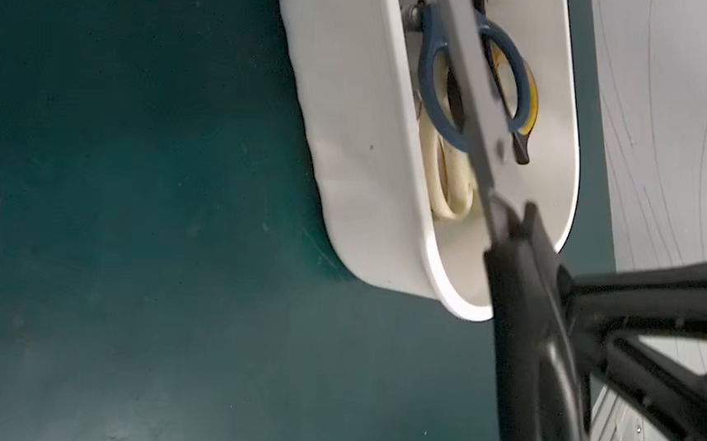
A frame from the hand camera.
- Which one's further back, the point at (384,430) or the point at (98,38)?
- the point at (384,430)
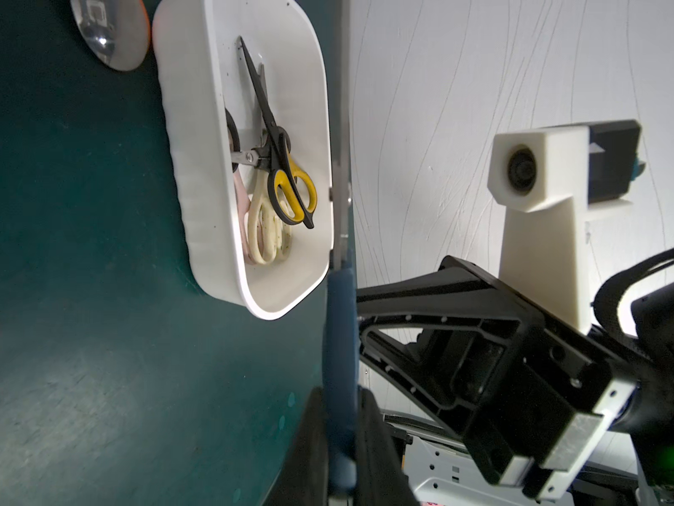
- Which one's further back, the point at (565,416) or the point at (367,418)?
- the point at (565,416)
